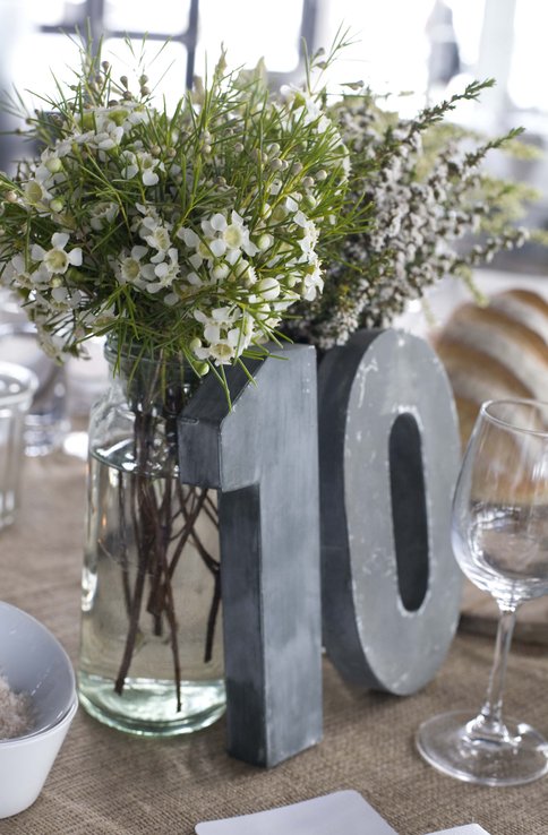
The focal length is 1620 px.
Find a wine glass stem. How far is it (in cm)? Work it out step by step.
Location: (498, 671)
Edge pixels: (491, 729), (507, 607)
Size in the image = sqrt((507 - 491)^2 + (729 - 607)^2) = 123 px
Actual size ≈ 6.8 cm
Depth = focal length * actual size / size in the image = 1620 * 6.8 / 123 = 89.6 cm
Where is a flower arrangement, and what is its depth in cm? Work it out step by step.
Location: (410, 212)
Edge pixels: (322, 347), (491, 80)
Size in the image = sqrt((491 - 322)^2 + (347 - 80)^2) = 316 px
Actual size ≈ 17.5 cm
Depth = focal length * actual size / size in the image = 1620 * 17.5 / 316 = 89.7 cm
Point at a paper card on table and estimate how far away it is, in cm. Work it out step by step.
Location: (307, 819)
Edge pixels: (196, 826), (379, 815)
Size in the image = sqrt((379 - 196)^2 + (826 - 815)^2) = 183 px
Actual size ≈ 9.2 cm
Depth = focal length * actual size / size in the image = 1620 * 9.2 / 183 = 81.4 cm
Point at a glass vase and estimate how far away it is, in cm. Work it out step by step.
Location: (150, 562)
Edge pixels: (136, 352), (156, 735)
Size in the image = sqrt((156 - 136)^2 + (735 - 352)^2) = 384 px
Actual size ≈ 20.4 cm
Depth = focal length * actual size / size in the image = 1620 * 20.4 / 384 = 86.1 cm
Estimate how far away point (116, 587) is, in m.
0.864
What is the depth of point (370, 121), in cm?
90.1
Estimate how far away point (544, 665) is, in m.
1.002
